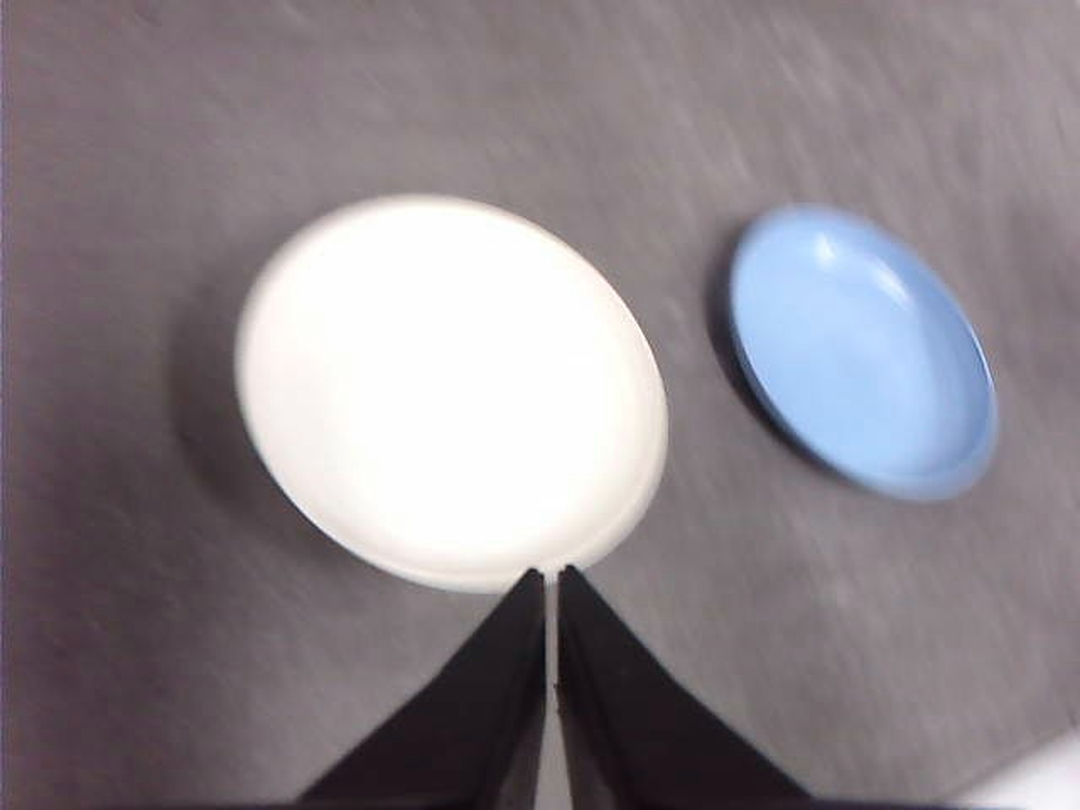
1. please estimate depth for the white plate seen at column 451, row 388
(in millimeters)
About 377 millimeters.
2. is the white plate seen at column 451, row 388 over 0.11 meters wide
Yep.
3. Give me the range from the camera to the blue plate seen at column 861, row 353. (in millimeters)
About 504 millimeters.
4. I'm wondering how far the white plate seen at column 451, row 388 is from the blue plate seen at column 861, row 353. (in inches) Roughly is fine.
About 11 inches.
